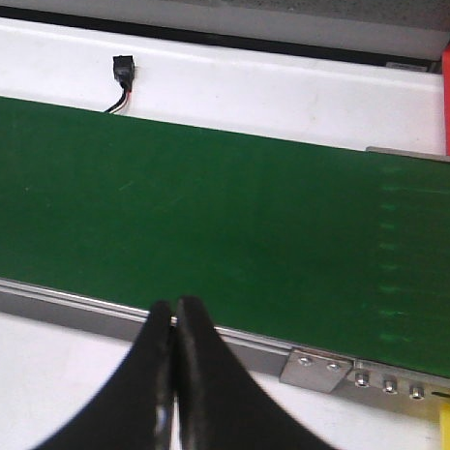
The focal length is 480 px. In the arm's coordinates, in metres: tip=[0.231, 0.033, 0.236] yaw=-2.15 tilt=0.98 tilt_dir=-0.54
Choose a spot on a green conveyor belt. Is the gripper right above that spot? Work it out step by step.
Green conveyor belt: pixel (347, 252)
Where the gripper would land: (207, 448)
Offset right in the picture ≈ 0.092 m
Offset up in the picture ≈ 0.107 m
Picture right, in the arm's axes = (cos(yaw), sin(yaw)) = (cos(-2.15), sin(-2.15)) = (-0.547, -0.837)
Picture up, in the arm's axes = (-sin(yaw), cos(yaw)) = (0.837, -0.547)
Move = offset right × picture right + offset up × picture up = 0.092 × (-0.547, -0.837) + 0.107 × (0.837, -0.547) = (0.039, -0.136) m
New position = tip + move = (0.231, 0.033) + (0.039, -0.136) = (0.270, -0.103) m
Distance to move = √(0.039² + (-0.136)²) = 0.141 m
Lined up (within 0.02 m)? 0.141 ≥ 0.02, so no
